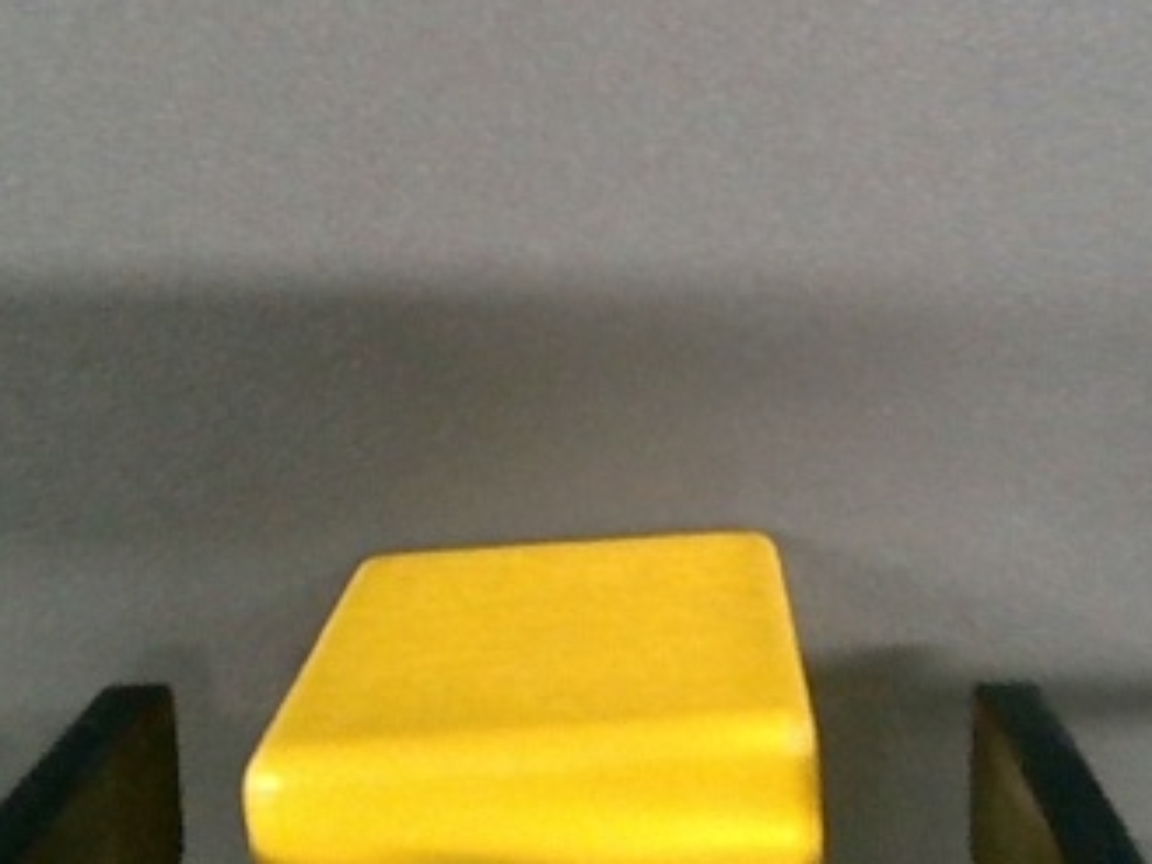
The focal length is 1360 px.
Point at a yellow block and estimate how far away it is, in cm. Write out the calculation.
Pixel: (537, 781)
Endpoints: (251, 835), (817, 807)
Span in pixels = √((817 − 251)² + (835 − 807)²) = 567 px
Physical span ≈ 4.6 cm
Depth = focal length × physical span / span in pixels = 1360 × 4.6 / 567 = 11.0 cm
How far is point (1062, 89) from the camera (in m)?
0.150
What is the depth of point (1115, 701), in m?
0.160
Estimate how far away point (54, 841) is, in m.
0.121
